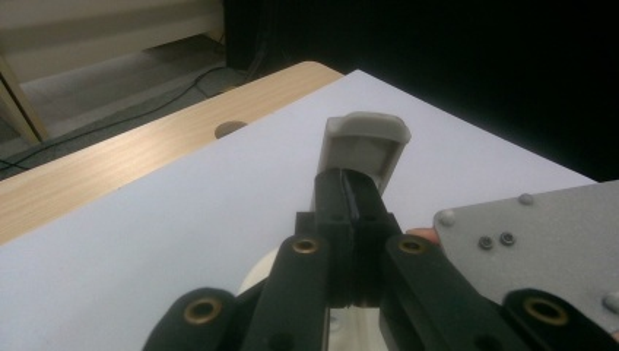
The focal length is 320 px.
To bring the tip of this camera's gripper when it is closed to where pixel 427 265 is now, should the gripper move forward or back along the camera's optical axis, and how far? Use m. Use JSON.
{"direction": "back", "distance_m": 0.047}

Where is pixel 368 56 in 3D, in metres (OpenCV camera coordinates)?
(0.175, -0.354, 0.938)

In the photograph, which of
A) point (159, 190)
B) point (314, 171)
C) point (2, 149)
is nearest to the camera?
point (159, 190)

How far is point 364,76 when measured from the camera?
1.734 ft

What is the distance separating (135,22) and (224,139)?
132.4 centimetres

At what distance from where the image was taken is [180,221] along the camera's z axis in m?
0.285

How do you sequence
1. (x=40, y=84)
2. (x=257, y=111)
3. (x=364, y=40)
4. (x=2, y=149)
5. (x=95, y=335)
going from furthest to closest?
(x=40, y=84) > (x=2, y=149) > (x=364, y=40) > (x=257, y=111) > (x=95, y=335)

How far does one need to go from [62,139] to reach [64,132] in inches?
2.04

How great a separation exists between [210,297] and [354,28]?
1.005 metres

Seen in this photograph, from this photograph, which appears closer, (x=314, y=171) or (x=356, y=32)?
(x=314, y=171)

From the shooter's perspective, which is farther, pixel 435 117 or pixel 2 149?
pixel 2 149

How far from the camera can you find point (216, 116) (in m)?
0.440

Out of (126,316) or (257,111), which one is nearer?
(126,316)

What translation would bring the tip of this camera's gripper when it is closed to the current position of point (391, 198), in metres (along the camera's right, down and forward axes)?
(0.078, 0.016, 0.224)

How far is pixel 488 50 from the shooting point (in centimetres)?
69.9

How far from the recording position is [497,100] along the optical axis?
0.733 m

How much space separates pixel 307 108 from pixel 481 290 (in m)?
0.374

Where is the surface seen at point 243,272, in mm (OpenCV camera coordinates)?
(-54, 79, 259)

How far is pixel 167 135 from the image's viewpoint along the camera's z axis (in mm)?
401

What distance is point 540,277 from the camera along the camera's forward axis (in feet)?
0.313

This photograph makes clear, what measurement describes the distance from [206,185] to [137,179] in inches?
2.65

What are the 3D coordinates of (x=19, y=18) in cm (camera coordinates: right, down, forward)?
(-96.8, -52.5, 105.5)

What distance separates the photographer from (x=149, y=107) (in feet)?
5.157

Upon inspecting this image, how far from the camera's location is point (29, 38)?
3.630 feet

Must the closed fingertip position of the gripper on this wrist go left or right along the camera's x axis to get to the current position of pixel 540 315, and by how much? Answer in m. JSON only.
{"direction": "right", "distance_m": 0.032}

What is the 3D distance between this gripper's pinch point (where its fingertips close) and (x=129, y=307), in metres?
0.203

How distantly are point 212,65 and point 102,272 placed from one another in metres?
1.900
